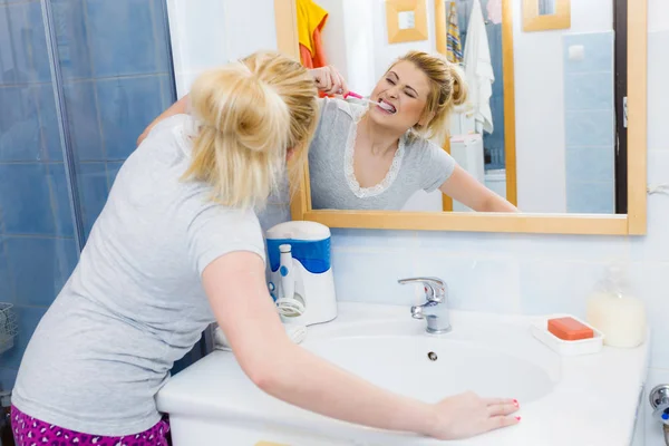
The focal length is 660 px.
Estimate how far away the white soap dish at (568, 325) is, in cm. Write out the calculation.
Endpoints: (536, 321), (599, 351)
Actual size ≈ 11.3 cm
Apparent size = sqrt((599 - 536)^2 + (351 - 321)^2) = 70 px
Distance = focal length * actual size / apparent size = 660 * 11.3 / 70 = 106.5 cm
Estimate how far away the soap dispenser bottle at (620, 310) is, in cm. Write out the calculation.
Endpoints: (615, 263), (615, 347)
Actual size ≈ 13.9 cm
Apparent size = 347 - 263 = 84 px
Distance = focal length * actual size / apparent size = 660 * 13.9 / 84 = 109.2 cm
